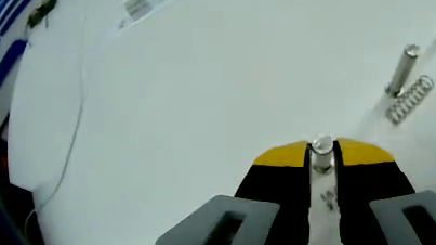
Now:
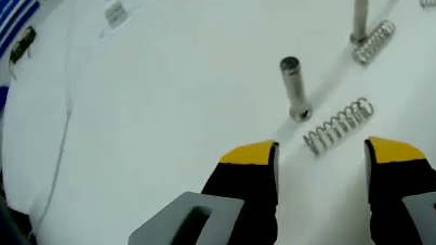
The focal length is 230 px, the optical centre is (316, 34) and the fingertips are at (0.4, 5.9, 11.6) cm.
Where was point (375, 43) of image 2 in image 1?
[411, 99]
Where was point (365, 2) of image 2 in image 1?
[411, 63]
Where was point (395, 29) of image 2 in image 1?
[433, 85]
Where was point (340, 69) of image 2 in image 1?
[369, 125]
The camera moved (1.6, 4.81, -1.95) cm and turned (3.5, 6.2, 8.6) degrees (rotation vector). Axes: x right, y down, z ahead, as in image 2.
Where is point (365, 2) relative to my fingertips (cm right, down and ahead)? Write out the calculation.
Same point in image 1: (411, 63)
Lens distortion: small
Without the rotation = (411, 63) rotated by (-3.5, -6.2, -8.6) degrees = (388, 64)
Parallax in y = 64 - 2 = 62 px
Pixels from centre = 64 - 34 = 30 px
Depth = (focal length * move down - pixels from centre * move ahead) / parallax = (230 * 4.81 - 30 * (-1.95)) / 62 = (1106.3 - (-58.5)) / 62 = 1164.8 / 62 = 18.8 cm
Right of the camera = (x - centre x) * depth / focal length = (365 - 316) * 18.8 / 230 = 4.0 cm
Down from the camera = (y - centre y) * depth / focal length = (2 - 34) * 18.8 / 230 = -2.6 cm
From the fingertips = (right, down, depth) - fingertips = (4.0, -2.6, 18.8) - (0.4, 5.9, 11.6) = (3.6, -8.5, 7.2) cm
If I closed now, would that point be between the fingertips? no
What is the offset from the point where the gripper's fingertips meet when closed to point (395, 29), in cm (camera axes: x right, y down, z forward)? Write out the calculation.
Same point in image 1: (433, 85)
Lens distortion: noticeable, but triangulation still works here
Without the rotation = (433, 85) rotated by (-3.5, -6.2, -8.6) degrees = (412, 81)
Parallax in y = 81 - 29 = 52 px
Pixels from centre = 81 - 34 = 47 px
Depth = (focal length * move down - pixels from centre * move ahead) / parallax = (230 * 4.81 - 47 * (-1.95)) / 52 = (1106.3 - (-91.65)) / 52 = 1197.95 / 52 = 23.0 cm
Right of the camera ≈ 8.3 cm
Down from the camera ≈ -0.5 cm
From the fingertips = (right, down, depth) - fingertips = (8.3, -0.5, 23.0) - (0.4, 5.9, 11.6) = (7.9, -6.4, 11.4) cm
If I closed now, would that point be between the fingertips? no
